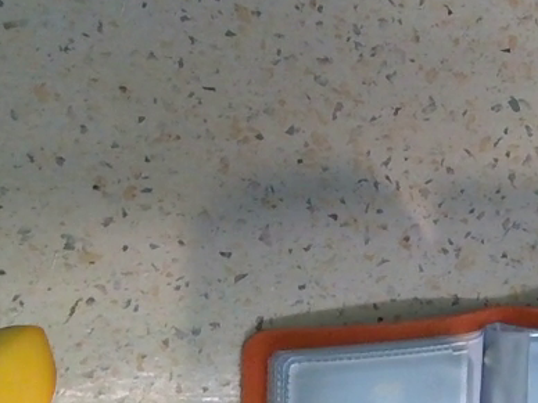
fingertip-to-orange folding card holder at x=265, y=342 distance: 6 cm.
